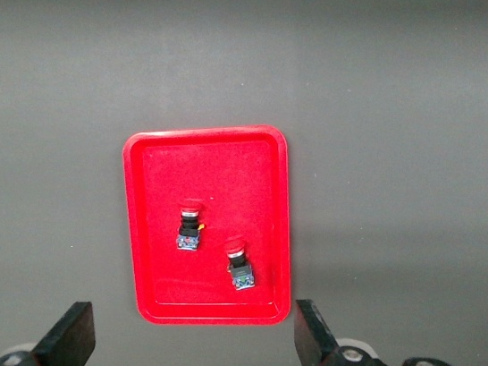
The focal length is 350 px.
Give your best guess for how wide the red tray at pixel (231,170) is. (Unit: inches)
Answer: About 10.5 in.
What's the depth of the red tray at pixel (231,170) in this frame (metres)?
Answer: 0.579 m.
